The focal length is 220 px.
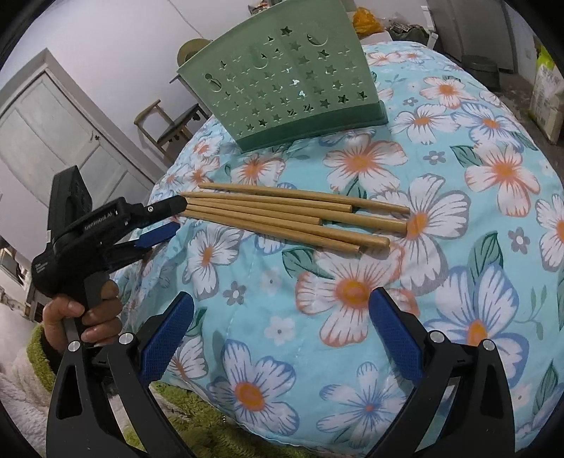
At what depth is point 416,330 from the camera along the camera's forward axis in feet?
0.22

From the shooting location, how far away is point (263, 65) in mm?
158

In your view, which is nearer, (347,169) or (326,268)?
(326,268)

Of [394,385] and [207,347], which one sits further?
[207,347]

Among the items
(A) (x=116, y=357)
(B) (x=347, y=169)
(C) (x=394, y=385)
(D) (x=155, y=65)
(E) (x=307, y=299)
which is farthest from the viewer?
(D) (x=155, y=65)

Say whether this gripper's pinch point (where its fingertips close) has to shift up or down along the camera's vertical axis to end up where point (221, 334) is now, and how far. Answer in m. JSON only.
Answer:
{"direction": "down", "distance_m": 0.031}

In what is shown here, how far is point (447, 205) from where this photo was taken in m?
0.10

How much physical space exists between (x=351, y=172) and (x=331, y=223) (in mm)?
49

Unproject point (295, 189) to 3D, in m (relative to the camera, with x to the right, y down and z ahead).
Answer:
(0.013, -0.035, 0.175)

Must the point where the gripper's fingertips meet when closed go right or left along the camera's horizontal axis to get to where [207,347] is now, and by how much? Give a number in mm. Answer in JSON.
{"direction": "left", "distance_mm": 51}

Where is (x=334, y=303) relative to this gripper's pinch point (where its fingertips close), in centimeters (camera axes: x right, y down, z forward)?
(2.9, 0.2, -1.8)

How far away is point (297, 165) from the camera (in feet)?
0.62

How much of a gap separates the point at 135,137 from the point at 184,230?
1.83 metres

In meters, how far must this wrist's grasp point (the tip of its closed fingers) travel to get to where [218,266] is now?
0.06

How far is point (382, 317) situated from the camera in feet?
0.28

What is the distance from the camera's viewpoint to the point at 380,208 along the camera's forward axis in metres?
0.13

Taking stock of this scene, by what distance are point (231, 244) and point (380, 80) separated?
10.40 inches

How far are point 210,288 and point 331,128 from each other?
0.609 ft

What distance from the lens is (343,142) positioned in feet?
0.58

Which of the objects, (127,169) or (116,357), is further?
(127,169)

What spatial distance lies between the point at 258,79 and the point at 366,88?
103mm

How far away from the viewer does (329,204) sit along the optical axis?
147 mm

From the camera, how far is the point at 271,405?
93 mm

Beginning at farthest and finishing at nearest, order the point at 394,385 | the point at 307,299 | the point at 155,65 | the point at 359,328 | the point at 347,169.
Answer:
the point at 155,65, the point at 347,169, the point at 307,299, the point at 359,328, the point at 394,385

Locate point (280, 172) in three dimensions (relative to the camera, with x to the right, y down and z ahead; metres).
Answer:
(0.001, -0.055, 0.193)

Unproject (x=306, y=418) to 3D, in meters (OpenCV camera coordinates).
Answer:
(0.014, 0.095, 0.080)

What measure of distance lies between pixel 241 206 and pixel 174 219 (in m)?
0.11
